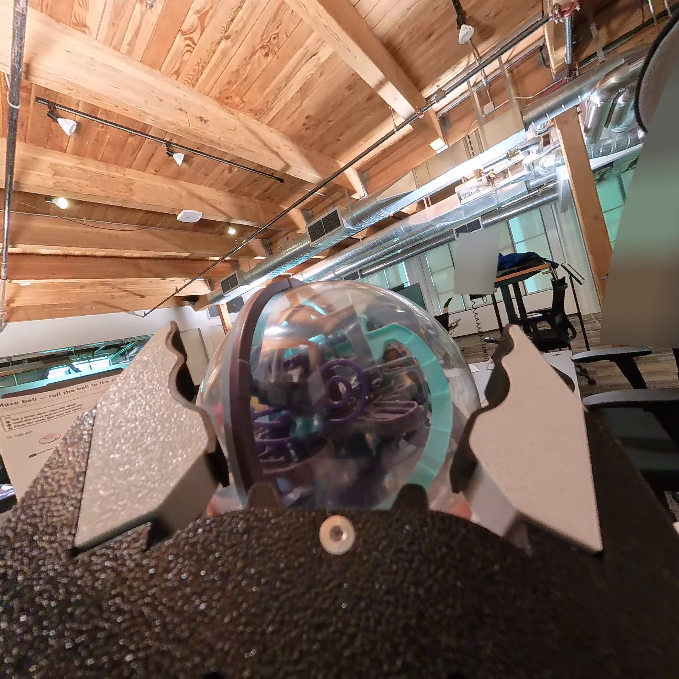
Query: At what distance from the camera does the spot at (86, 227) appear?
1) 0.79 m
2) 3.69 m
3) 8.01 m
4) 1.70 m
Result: 2) 3.69 m
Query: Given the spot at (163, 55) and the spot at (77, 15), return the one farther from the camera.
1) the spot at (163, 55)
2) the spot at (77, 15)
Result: 1) the spot at (163, 55)
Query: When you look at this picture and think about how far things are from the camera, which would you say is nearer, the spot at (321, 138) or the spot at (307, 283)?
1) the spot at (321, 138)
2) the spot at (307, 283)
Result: 2) the spot at (307, 283)
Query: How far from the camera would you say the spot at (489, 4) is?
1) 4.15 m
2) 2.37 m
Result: 2) 2.37 m
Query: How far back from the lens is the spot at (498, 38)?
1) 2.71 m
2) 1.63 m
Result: 1) 2.71 m
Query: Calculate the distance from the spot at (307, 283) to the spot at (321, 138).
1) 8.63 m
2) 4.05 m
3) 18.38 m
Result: 2) 4.05 m
